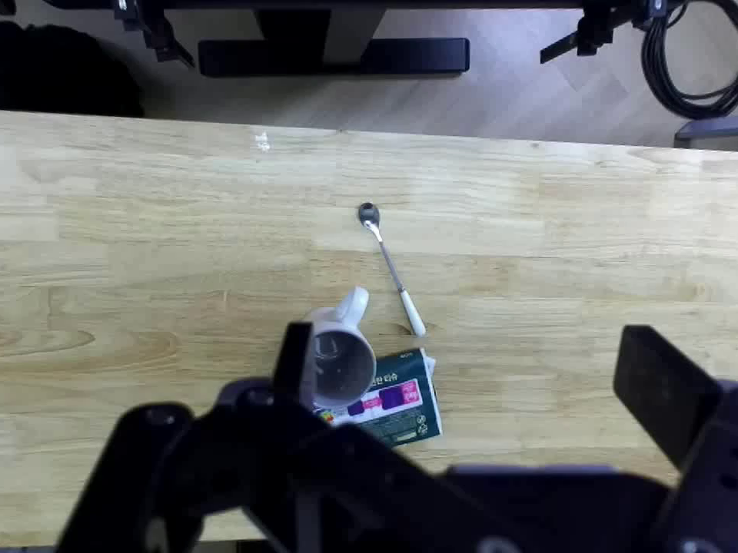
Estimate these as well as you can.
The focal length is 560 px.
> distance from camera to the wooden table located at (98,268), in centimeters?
63.4 cm
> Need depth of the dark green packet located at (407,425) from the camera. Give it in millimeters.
684 mm
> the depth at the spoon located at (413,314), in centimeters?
68.5 cm
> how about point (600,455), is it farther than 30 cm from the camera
yes
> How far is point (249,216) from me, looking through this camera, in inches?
25.4 in
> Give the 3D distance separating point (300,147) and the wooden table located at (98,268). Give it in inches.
10.5 in
